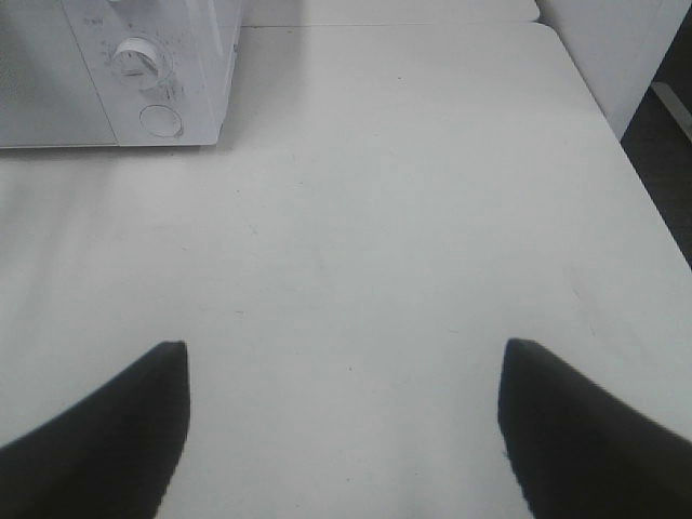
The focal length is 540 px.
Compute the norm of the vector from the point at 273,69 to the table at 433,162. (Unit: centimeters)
Around 23.0 centimetres
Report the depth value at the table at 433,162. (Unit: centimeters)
Around 52.9 centimetres
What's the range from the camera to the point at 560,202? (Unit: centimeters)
Around 49.7 centimetres
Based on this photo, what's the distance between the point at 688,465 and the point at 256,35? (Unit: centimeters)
Around 68.3 centimetres
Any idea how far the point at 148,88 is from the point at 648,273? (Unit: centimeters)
Around 43.6 centimetres
